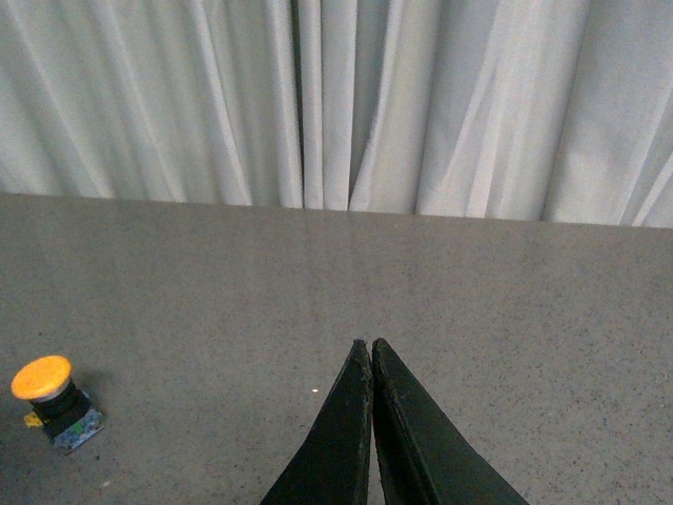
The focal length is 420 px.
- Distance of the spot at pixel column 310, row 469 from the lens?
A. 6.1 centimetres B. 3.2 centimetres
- A
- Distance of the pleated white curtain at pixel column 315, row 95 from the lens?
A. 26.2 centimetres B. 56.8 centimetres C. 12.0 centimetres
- B
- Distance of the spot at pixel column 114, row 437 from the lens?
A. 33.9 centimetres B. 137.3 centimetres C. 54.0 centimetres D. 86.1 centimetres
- A
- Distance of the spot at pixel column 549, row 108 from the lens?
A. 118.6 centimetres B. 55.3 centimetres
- B
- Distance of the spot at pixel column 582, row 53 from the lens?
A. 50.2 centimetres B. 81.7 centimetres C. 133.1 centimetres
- A
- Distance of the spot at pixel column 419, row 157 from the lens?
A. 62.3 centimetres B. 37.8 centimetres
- A
